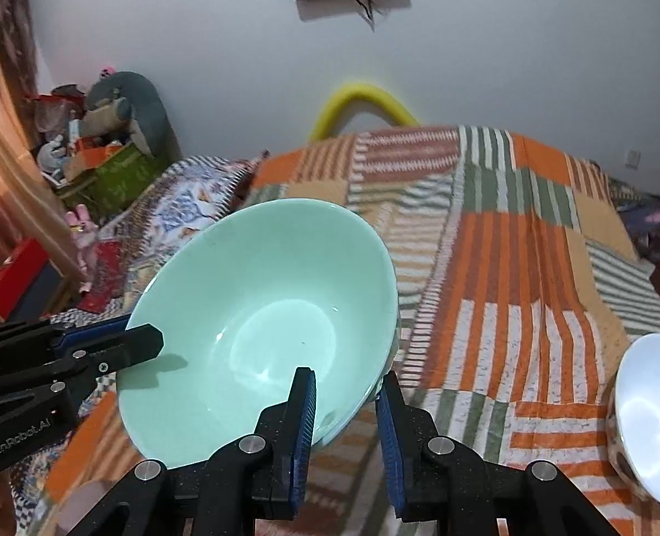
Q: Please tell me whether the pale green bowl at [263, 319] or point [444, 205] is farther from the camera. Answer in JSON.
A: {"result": "point [444, 205]"}
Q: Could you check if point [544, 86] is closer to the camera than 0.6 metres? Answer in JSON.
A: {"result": false}
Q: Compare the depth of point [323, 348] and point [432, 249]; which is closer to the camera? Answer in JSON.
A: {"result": "point [323, 348]"}
